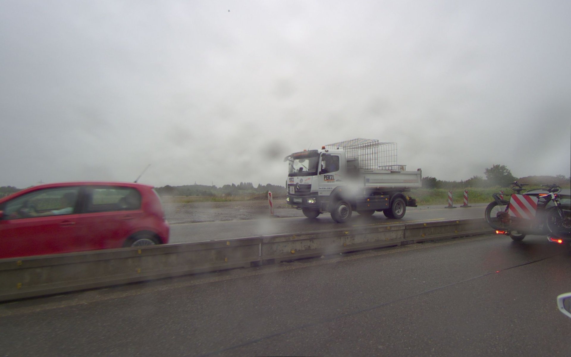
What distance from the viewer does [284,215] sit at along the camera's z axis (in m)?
13.6

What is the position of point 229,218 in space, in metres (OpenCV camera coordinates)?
(-1.19, 0.73, 5.98)

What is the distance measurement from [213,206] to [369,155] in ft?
27.7

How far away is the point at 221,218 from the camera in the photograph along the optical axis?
19.1 feet

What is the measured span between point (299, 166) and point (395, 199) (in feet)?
14.6

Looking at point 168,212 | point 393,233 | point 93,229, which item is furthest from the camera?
point 393,233

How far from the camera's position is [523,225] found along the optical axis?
597 centimetres

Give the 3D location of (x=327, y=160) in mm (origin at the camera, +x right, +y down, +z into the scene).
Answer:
(1611, -803, 11933)

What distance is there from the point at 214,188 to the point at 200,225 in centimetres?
76

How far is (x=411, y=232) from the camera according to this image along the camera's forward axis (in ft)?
25.1

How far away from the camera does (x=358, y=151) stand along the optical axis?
40.2ft

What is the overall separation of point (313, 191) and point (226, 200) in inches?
279

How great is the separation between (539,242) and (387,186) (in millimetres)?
8039

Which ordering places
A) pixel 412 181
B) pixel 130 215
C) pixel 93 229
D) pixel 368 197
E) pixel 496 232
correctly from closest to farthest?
pixel 93 229, pixel 130 215, pixel 496 232, pixel 368 197, pixel 412 181

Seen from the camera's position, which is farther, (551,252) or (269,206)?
(269,206)

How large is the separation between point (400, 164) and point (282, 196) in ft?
74.3

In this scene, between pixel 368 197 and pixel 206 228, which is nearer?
pixel 206 228

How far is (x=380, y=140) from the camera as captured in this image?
13.2 m

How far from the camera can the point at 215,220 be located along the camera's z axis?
5740 millimetres

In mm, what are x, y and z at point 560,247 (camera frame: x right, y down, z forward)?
(5211, 1227, 5603)

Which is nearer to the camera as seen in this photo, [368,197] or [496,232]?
[496,232]

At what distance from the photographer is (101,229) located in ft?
15.6

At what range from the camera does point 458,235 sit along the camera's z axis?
6572mm
